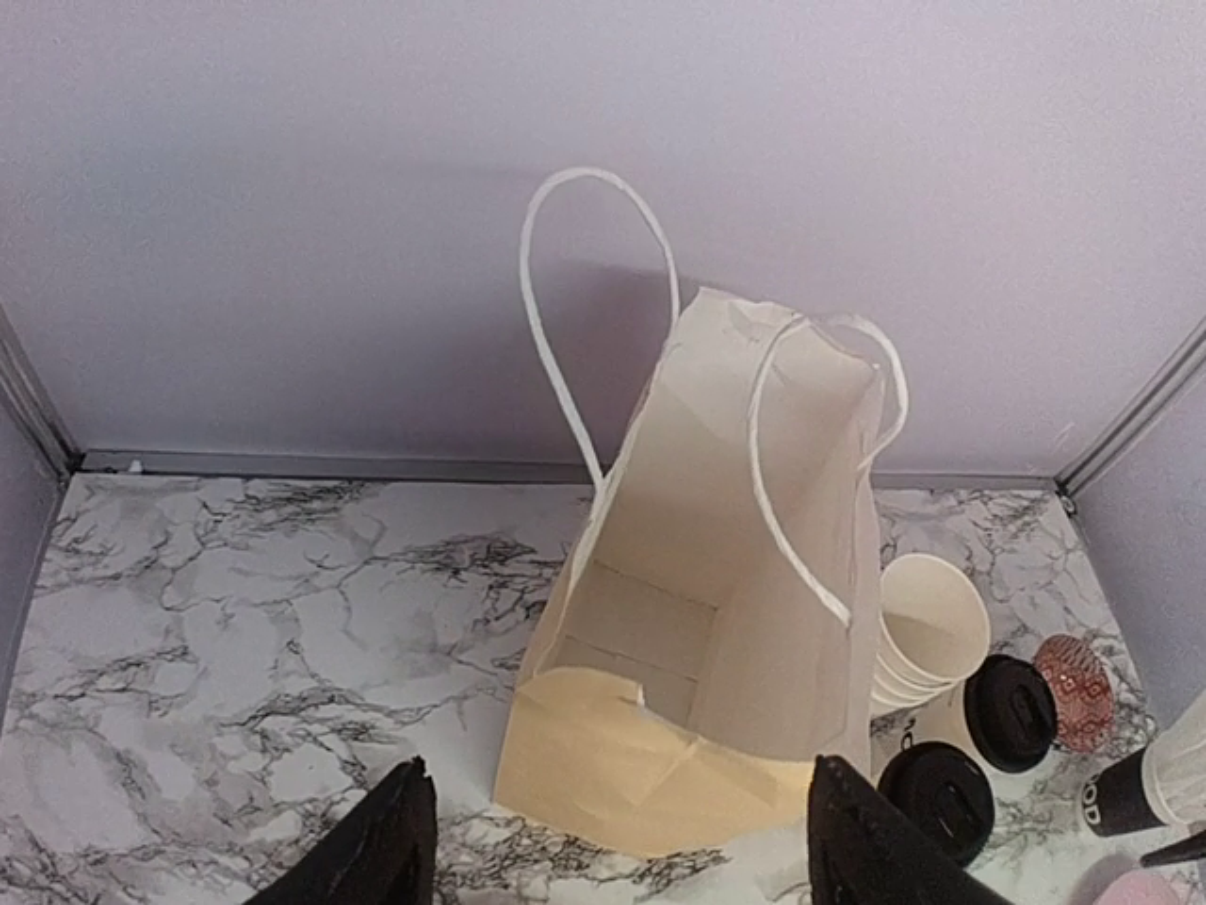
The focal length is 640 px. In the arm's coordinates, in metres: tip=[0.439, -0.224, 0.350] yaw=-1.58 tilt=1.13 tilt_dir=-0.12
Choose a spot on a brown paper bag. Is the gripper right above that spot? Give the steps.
Brown paper bag: pixel (739, 523)
Spot straight below the gripper: (505, 875)
Error right in the picture ~ 0.132 m
Error up in the picture ~ 0.216 m
Picture right, in the arm's axes = (cos(yaw), sin(yaw)) = (cos(-1.58), sin(-1.58)) = (-0.009, -1.000)
Picture up, in the arm's axes = (-sin(yaw), cos(yaw)) = (1.000, -0.009)
Move = error right * picture right + error up * picture up = 0.132 * (-0.009, -1.000) + 0.216 * (1.000, -0.009) = (0.215, -0.134) m
New position = tip + move = (0.439, -0.224) + (0.215, -0.134) = (0.654, -0.358) m
Length of the move = sqrt(0.215**2 + (-0.134)**2) = 0.253 m
Lined up (within 0.02 m)? 0.253 >= 0.02, so no
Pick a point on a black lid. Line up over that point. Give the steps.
Black lid: pixel (931, 781)
Spot straight below the gripper: (505, 875)
Error right in the picture ~ 0.239 m
Error up in the picture ~ 0.035 m
Picture right, in the arm's axes = (cos(yaw), sin(yaw)) = (cos(-1.58), sin(-1.58)) = (-0.009, -1.000)
Picture up, in the arm's axes = (-sin(yaw), cos(yaw)) = (1.000, -0.009)
Move = error right * picture right + error up * picture up = 0.239 * (-0.009, -1.000) + 0.035 * (1.000, -0.009) = (0.033, -0.239) m
New position = tip + move = (0.439, -0.224) + (0.033, -0.239) = (0.472, -0.463) m
Length of the move = sqrt(0.033**2 + (-0.239)**2) = 0.241 m
Lined up before moving (within 0.02 m)? 0.241 >= 0.02, so no
